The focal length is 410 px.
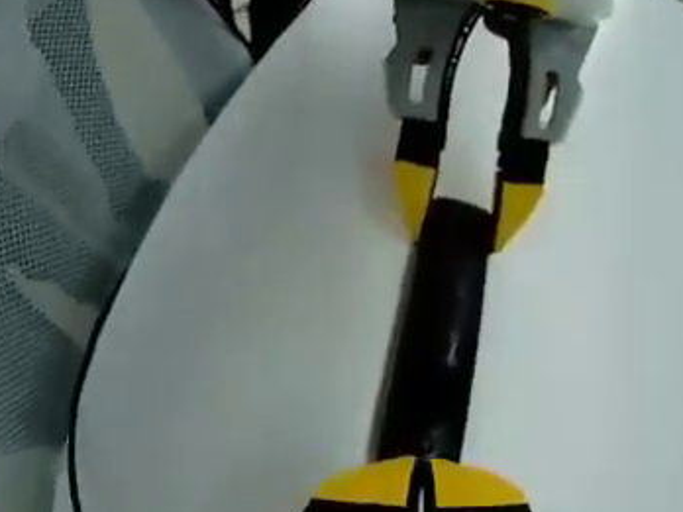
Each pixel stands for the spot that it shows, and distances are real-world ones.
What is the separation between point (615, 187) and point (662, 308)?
3.82 inches

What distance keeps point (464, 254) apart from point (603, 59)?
11.97 inches

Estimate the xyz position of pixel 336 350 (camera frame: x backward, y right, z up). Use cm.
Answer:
(-20.4, -0.3, -4.7)

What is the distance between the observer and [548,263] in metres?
0.223

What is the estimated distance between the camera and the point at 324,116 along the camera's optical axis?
0.274 m

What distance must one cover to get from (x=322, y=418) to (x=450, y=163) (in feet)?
0.566

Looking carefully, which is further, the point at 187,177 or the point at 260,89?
the point at 260,89

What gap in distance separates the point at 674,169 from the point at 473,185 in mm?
195

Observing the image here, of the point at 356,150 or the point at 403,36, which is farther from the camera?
the point at 356,150

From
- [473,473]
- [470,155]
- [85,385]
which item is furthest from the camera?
[470,155]

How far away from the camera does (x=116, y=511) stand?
0.164 m

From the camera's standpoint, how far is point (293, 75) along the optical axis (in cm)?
29.5

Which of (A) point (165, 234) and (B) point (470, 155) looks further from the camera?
(B) point (470, 155)

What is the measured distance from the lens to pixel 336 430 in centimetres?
18.6

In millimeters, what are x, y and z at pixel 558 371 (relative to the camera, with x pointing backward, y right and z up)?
(-195, 114, -64)

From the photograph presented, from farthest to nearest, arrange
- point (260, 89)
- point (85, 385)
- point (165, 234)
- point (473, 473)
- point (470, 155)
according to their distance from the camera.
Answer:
point (260, 89) > point (470, 155) > point (165, 234) > point (85, 385) > point (473, 473)

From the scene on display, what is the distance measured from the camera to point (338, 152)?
260 mm

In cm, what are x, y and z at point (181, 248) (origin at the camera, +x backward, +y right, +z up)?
(-23.0, -9.4, 0.4)

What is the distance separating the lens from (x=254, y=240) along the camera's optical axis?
0.232 meters

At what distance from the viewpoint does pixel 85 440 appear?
0.592 ft

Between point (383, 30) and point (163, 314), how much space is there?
0.937 feet

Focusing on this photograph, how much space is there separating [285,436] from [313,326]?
0.057m

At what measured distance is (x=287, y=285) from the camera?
22.0 cm
